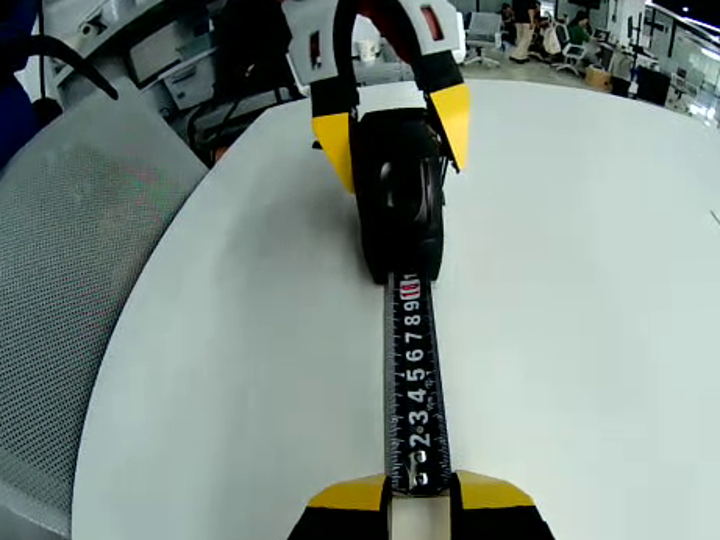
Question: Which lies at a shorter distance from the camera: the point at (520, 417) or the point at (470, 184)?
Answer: Between the point at (470, 184) and the point at (520, 417), the nearer to the camera turns out to be the point at (520, 417).

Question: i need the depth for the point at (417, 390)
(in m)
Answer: The camera sees the point at (417, 390) at a depth of 0.129 m.

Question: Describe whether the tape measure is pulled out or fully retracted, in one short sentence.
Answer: The tape measure is partly pulled out, with its numbered strip showing.

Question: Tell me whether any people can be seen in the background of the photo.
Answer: Yes, near the top right.

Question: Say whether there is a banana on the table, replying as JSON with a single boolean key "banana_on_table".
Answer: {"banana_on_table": false}

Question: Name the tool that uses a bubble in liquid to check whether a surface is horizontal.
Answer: A spirit level.

